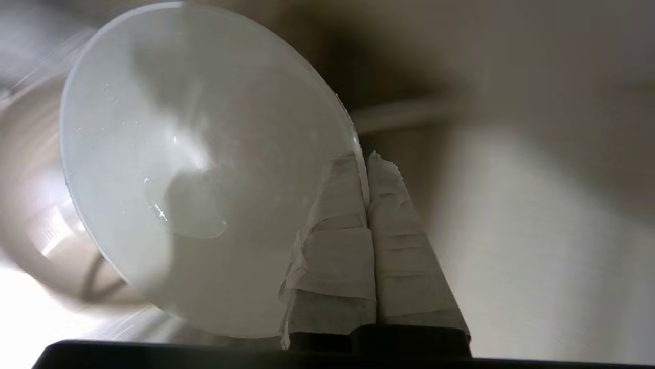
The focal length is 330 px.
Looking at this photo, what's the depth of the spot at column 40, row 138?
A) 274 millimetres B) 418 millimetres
A)
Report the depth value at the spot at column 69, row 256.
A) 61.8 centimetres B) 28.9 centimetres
B)
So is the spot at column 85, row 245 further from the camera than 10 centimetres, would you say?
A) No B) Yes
B)
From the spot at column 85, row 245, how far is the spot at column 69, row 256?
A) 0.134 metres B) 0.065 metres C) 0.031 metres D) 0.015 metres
D)
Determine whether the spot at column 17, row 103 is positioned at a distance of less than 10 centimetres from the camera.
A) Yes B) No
B)
